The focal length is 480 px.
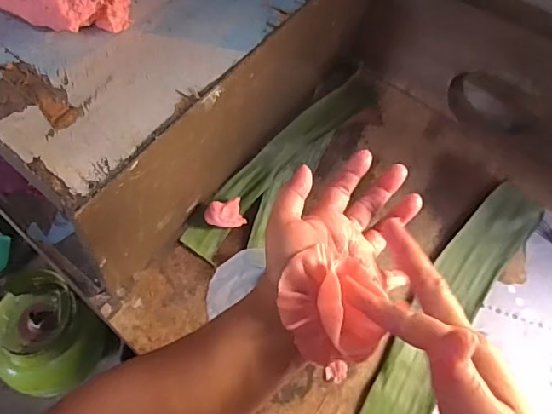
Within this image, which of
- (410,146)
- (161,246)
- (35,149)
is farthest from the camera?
(410,146)

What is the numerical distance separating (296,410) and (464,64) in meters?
0.496

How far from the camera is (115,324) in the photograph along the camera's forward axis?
55.7cm

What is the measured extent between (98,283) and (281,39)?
1.171ft

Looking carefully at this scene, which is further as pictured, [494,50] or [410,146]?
[410,146]

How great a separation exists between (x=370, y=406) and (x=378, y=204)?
0.271 metres

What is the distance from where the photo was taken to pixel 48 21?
396mm

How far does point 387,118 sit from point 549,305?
1.008 ft

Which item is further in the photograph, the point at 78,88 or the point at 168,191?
the point at 168,191

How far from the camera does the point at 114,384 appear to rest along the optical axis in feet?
1.029

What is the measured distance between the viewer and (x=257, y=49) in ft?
1.523

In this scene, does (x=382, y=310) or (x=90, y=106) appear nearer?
(x=382, y=310)

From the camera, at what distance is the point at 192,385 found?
0.314 meters

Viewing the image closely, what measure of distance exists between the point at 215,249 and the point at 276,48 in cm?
26.4

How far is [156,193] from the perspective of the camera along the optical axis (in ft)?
1.548

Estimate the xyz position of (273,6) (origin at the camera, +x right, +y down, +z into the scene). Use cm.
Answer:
(-0.2, -21.2, 48.3)

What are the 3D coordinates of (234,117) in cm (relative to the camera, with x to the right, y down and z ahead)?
(-4.7, -10.1, 52.3)

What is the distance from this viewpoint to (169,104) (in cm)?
41.5

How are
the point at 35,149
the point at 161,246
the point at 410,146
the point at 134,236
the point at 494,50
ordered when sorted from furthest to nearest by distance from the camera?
the point at 410,146 → the point at 494,50 → the point at 161,246 → the point at 134,236 → the point at 35,149

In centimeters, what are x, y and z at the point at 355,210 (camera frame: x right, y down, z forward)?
(6.0, 0.0, 39.8)

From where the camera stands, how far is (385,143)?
729 mm

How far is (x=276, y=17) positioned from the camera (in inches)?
18.73

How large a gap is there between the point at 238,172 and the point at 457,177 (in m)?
0.305
